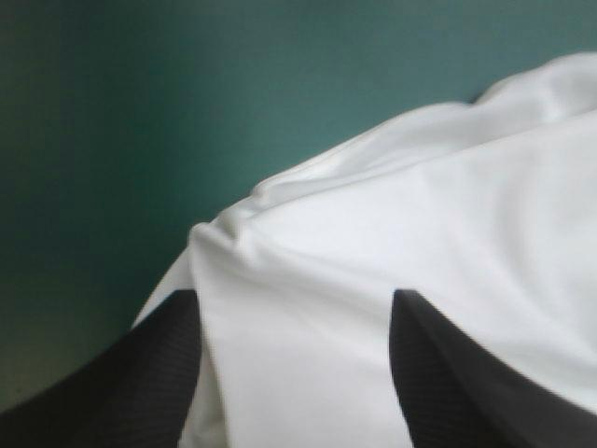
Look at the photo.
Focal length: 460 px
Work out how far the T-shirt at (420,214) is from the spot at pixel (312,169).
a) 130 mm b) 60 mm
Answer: b
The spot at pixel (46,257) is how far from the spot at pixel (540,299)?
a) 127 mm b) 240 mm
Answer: b
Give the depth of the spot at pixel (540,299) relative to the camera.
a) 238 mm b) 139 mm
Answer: a
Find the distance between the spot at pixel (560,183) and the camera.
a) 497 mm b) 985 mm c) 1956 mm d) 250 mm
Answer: d
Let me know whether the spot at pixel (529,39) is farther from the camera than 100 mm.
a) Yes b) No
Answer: a
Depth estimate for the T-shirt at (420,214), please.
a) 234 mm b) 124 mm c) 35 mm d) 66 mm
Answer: a
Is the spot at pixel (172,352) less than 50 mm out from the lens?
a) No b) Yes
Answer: a
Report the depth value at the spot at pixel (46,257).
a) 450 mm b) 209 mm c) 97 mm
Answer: b
